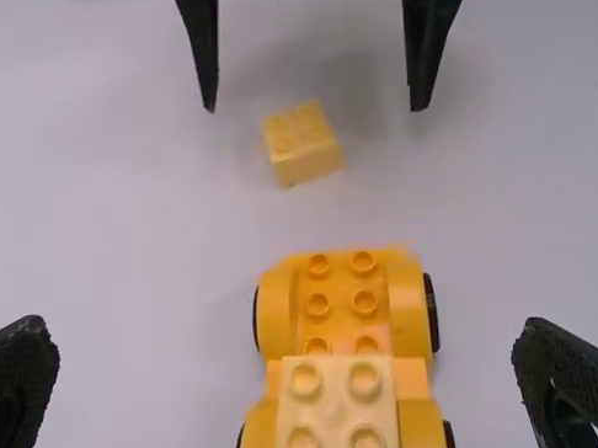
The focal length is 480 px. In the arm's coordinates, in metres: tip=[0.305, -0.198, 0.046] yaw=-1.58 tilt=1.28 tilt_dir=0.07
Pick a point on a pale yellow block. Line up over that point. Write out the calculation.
Pale yellow block: pixel (337, 410)
Where the gripper would land: (331, 422)
Error right in the picture ≈ 0.002 m
Error up in the picture ≈ 0.003 m
Picture right, in the arm's axes = (cos(yaw), sin(yaw)) = (cos(-1.58), sin(-1.58)) = (-0.009, -1.000)
Picture up, in the arm's axes = (-sin(yaw), cos(yaw)) = (1.000, -0.009)
Move = error right × picture right + error up × picture up = 0.002 × (-0.009, -1.000) + 0.003 × (1.000, -0.009) = (0.003, -0.002) m
Target = tip + move = (0.305, -0.198) + (0.003, -0.002) = (0.308, -0.200) m
Length of the move = √(0.003² + (-0.002)²) = 0.004 m
Lined up already (within 0.02 m)? 0.004 < 0.02, so yes
